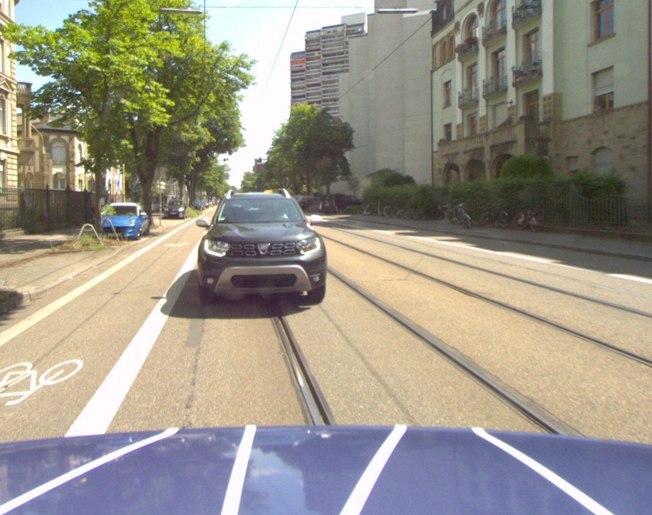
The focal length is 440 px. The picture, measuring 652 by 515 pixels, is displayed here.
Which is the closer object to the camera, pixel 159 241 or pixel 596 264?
pixel 596 264

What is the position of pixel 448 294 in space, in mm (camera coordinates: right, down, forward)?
(1947, 571, 8073)

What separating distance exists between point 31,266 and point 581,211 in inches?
738

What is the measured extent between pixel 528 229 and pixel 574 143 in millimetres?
8837

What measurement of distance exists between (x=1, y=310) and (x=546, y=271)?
10.4m

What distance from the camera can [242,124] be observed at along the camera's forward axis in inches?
1913

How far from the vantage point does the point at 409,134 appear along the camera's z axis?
45483 mm

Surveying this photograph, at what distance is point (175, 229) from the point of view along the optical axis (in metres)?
23.8

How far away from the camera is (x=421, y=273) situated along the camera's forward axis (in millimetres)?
9844

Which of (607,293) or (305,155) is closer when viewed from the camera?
(607,293)

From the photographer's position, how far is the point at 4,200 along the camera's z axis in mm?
14691

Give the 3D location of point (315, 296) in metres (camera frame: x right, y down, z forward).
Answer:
(-0.22, 0.50, 6.22)

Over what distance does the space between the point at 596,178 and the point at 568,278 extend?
12523mm

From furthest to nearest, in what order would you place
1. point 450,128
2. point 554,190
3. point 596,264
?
point 450,128 > point 554,190 > point 596,264

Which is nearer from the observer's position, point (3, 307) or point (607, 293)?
point (3, 307)

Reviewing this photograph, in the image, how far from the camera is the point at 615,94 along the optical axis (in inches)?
864

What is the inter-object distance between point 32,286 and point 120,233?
26.3ft

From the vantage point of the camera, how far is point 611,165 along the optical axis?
902 inches

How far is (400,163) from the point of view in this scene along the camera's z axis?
53055mm

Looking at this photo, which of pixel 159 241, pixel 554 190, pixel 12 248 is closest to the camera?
pixel 12 248

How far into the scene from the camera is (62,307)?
6778 mm

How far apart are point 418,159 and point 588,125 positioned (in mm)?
22509

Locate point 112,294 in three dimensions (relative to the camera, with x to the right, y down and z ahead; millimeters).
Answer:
(-3943, 694, 7670)
